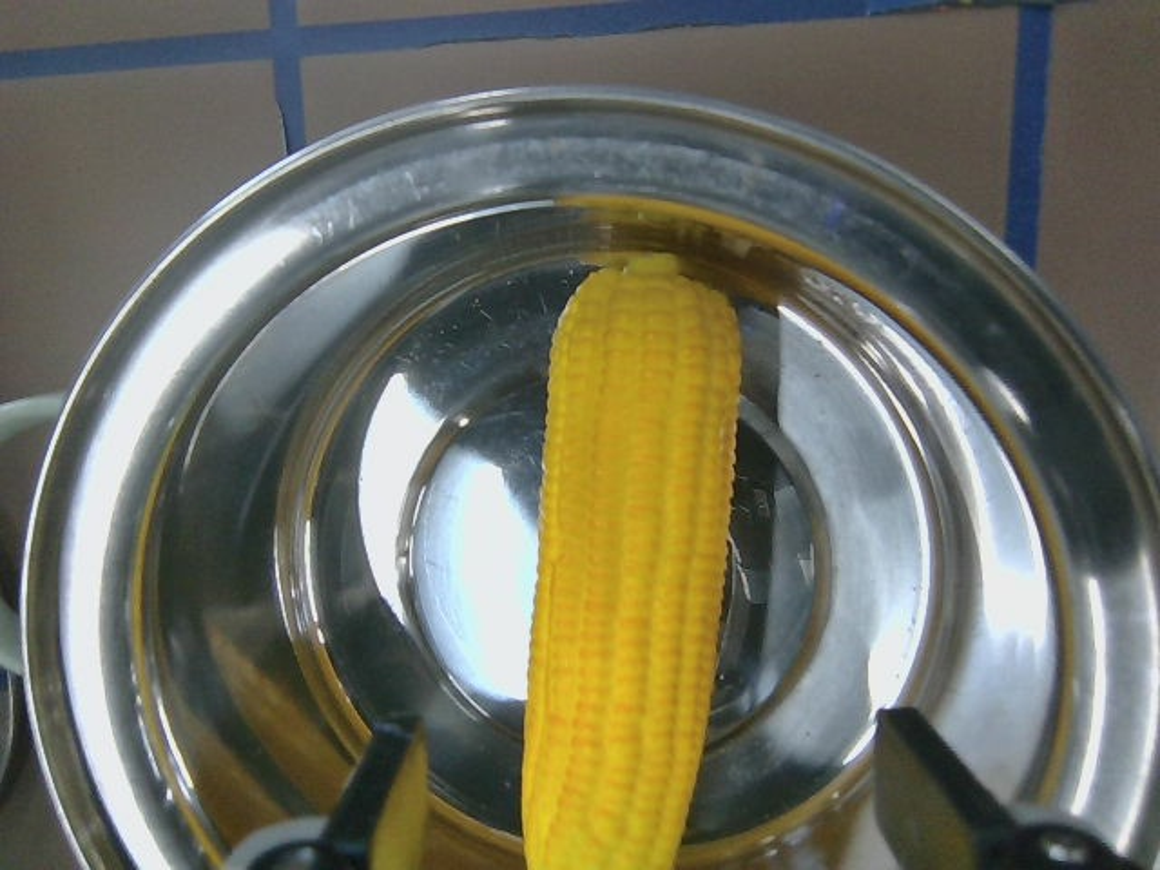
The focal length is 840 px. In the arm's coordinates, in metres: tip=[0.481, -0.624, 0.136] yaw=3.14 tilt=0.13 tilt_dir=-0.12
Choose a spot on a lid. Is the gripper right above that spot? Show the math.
Lid: at (283, 544)
Where the gripper would land: (656, 669)
Offset right in the picture ≈ -0.109 m
Offset up in the picture ≈ 0.022 m
Picture right, in the arm's axes = (cos(yaw), sin(yaw)) = (cos(3.14), sin(3.14)) = (-1.000, 0.002)
Picture up, in the arm's axes = (-sin(yaw), cos(yaw)) = (-0.002, -1.000)
Move = offset right × picture right + offset up × picture up = -0.109 × (-1.000, 0.002) + 0.022 × (-0.002, -1.000) = (0.109, -0.022) m
Goal = tip + move = (0.481, -0.624) + (0.109, -0.022) = (0.590, -0.646) m
Length of the move = √(0.109² + (-0.022)²) = 0.111 m
Lined up (within 0.02 m)? 0.111 ≥ 0.02, so no
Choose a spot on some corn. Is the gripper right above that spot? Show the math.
Corn: at (646, 345)
Where the gripper would land: (656, 669)
Offset right in the picture ≈ 0.000 m
Offset up in the picture ≈ 0.076 m
Picture right, in the arm's axes = (cos(yaw), sin(yaw)) = (cos(3.14), sin(3.14)) = (-1.000, 0.002)
Picture up, in the arm's axes = (-sin(yaw), cos(yaw)) = (-0.002, -1.000)
Move = offset right × picture right + offset up × picture up = 0.000 × (-1.000, 0.002) + 0.076 × (-0.002, -1.000) = (0.000, -0.076) m
Goal = tip + move = (0.481, -0.624) + (0.000, -0.076) = (0.481, -0.700) m
Length of the move = √(0.000² + (-0.076)²) = 0.076 m
Lined up (within 0.02 m)? 0.076 ≥ 0.02, so no
